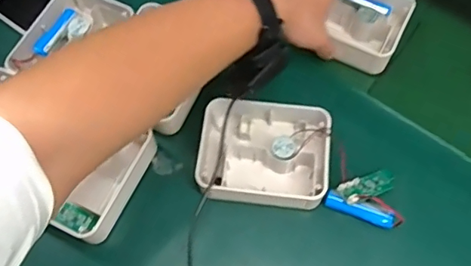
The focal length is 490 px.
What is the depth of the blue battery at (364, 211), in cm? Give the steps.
Edge pixels: (325, 196), (394, 222)
Physical span ≈ 7.4 cm
Span in pixels = √((394 - 325)² + (222 - 196)²) = 74 px
Depth = focal length · physical span / span in pixels = 490 · 7.4 / 74 = 49.0 cm
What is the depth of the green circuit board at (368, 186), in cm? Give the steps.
Edge pixels: (339, 194), (393, 177)
Physical span ≈ 5.8 cm
Span in pixels = √((393 - 339)² + (194 - 177)²) = 57 px
Depth = focal length · physical span / span in pixels = 490 · 5.8 / 57 = 49.9 cm
